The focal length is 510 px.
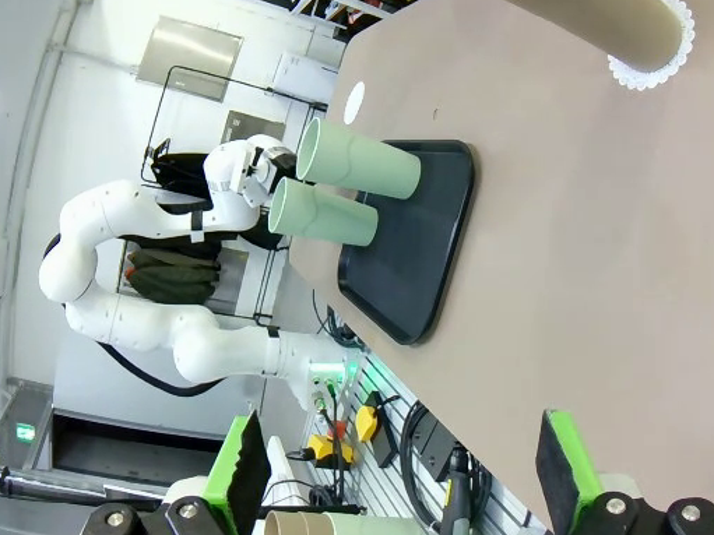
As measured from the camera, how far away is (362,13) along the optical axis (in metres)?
3.173

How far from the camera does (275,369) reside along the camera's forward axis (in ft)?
3.608

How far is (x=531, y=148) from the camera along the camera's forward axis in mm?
489

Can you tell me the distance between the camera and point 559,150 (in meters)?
0.451

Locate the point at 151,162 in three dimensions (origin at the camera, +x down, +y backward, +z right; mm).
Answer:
(-896, -4040, -1755)

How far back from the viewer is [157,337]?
99.8 centimetres

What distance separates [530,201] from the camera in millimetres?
478

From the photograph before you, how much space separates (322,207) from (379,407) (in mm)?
424

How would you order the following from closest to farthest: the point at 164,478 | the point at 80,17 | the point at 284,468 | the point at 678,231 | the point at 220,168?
the point at 678,231
the point at 220,168
the point at 284,468
the point at 80,17
the point at 164,478

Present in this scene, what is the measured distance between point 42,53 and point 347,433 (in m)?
3.834

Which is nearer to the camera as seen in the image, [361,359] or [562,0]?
[562,0]

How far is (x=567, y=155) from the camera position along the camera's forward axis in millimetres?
437

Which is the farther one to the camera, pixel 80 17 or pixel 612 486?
pixel 80 17

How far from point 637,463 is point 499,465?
0.513 feet

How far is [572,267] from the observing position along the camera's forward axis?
0.410m

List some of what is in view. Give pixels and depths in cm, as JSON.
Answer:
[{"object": "tray", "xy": [408, 259], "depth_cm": 68.4}, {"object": "brown cup", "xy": [583, 2], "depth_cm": 29.0}]

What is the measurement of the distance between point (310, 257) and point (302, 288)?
120.60 inches

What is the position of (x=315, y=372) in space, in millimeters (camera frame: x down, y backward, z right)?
(232, -1109, -94)
